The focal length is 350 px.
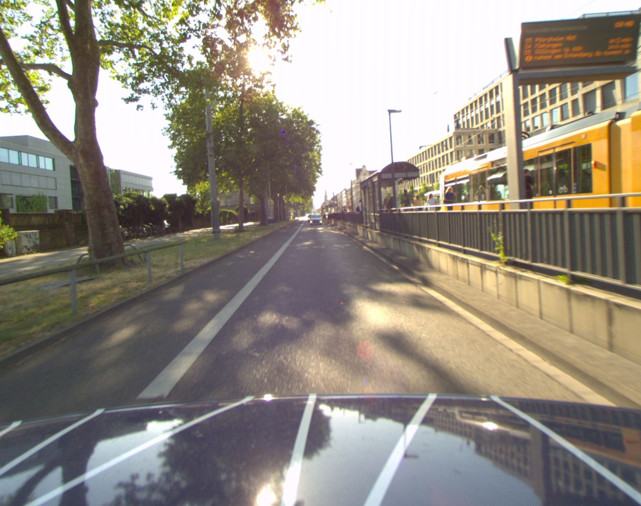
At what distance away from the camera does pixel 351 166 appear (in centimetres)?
2664

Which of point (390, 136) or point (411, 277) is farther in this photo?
point (390, 136)

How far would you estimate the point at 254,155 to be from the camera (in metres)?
26.6

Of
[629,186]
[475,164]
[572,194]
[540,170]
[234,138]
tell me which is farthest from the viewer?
[234,138]

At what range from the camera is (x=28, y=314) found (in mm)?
6152

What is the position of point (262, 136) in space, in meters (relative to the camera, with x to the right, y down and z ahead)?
(-4.47, -8.92, 26.26)

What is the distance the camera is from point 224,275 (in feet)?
32.7

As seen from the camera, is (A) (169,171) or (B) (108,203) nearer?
(B) (108,203)

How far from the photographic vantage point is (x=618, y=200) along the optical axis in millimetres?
8709

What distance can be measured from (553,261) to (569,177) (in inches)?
302

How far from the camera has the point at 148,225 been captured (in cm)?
3446

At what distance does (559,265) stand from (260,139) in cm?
2552

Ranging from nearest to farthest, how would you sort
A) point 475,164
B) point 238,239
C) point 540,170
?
point 540,170 < point 475,164 < point 238,239

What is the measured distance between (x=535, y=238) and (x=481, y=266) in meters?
1.84

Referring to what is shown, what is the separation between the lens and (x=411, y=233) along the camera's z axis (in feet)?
33.9

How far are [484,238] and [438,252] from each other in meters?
2.26

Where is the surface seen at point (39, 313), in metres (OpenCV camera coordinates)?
(-4.98, 1.05, 6.29)

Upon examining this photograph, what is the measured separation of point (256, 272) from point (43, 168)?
74723mm

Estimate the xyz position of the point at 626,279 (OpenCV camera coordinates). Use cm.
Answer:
(271, 22, 325)

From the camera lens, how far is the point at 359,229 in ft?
69.7

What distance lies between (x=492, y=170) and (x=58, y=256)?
20362mm

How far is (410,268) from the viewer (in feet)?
31.1

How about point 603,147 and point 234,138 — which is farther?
point 234,138
